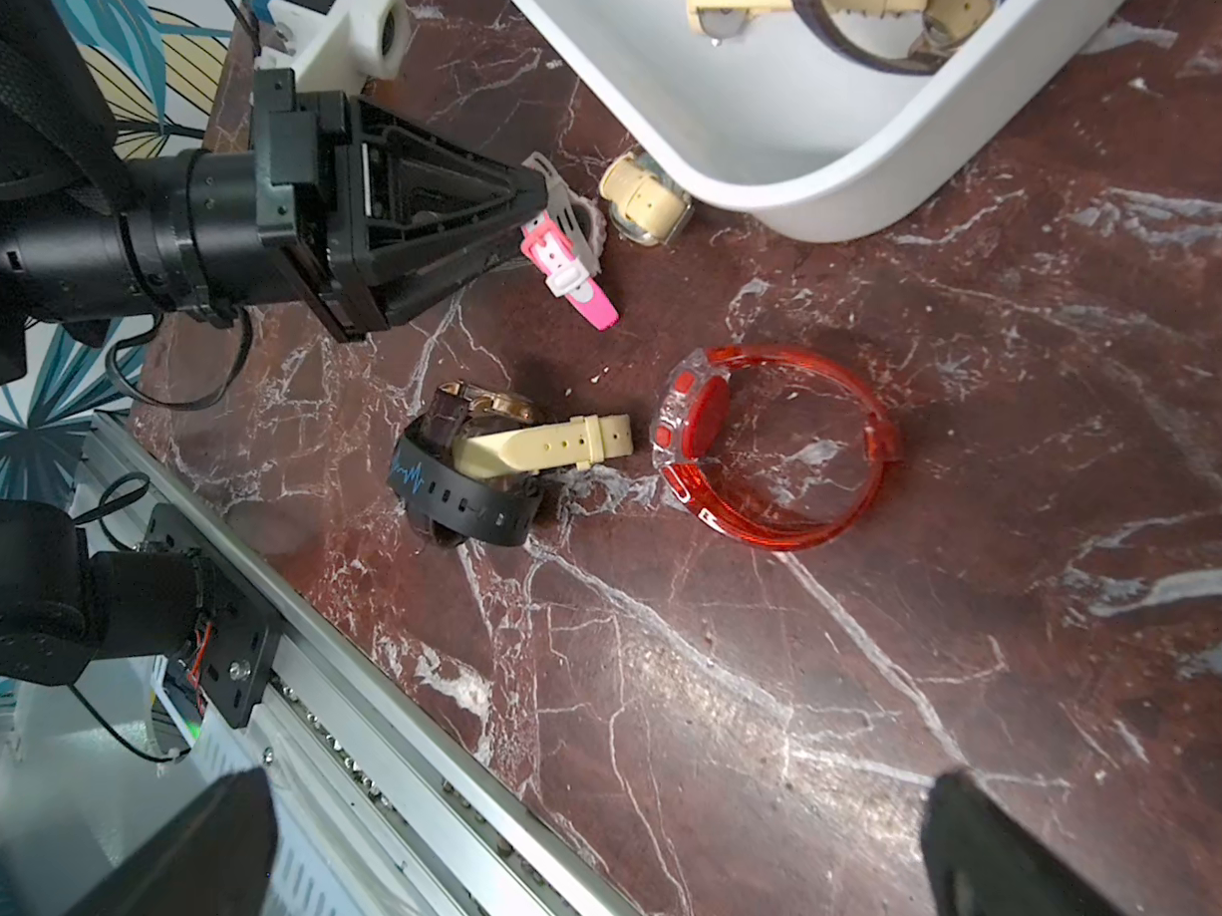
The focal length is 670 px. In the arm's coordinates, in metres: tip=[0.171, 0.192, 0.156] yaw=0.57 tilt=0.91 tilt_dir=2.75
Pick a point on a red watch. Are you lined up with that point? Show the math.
Red watch: at (691, 415)
Spot straight below the gripper: (864, 697)
Gap right in the picture ≈ -0.040 m
Gap up in the picture ≈ 0.084 m
Picture right, in the arm's axes = (cos(yaw), sin(yaw)) = (cos(0.57), sin(0.57)) = (0.842, 0.540)
Picture up, in the arm's axes = (-sin(yaw), cos(yaw)) = (-0.540, 0.842)
Move = gap right × picture right + gap up × picture up = -0.040 × (0.842, 0.540) + 0.084 × (-0.540, 0.842) = (-0.079, 0.049) m
Target = tip + move = (0.171, 0.192) + (-0.079, 0.049) = (0.092, 0.241) m
Distance to move = √((-0.079)² + 0.049²) = 0.093 m
Lined up (within 0.02 m)? 0.093 ≥ 0.02, so no
